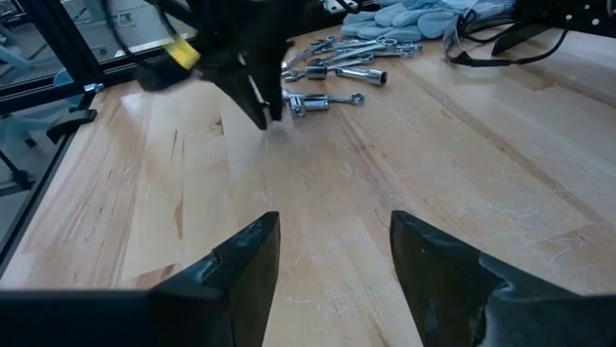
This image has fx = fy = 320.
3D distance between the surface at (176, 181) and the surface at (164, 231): 5.9 centimetres
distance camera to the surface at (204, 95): 42.0 centimetres
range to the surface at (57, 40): 43.9 centimetres
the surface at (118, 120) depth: 40.3 centimetres
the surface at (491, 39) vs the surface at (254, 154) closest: the surface at (254, 154)
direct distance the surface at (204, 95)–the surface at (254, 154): 16.5 centimetres
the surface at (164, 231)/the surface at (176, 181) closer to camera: the surface at (164, 231)
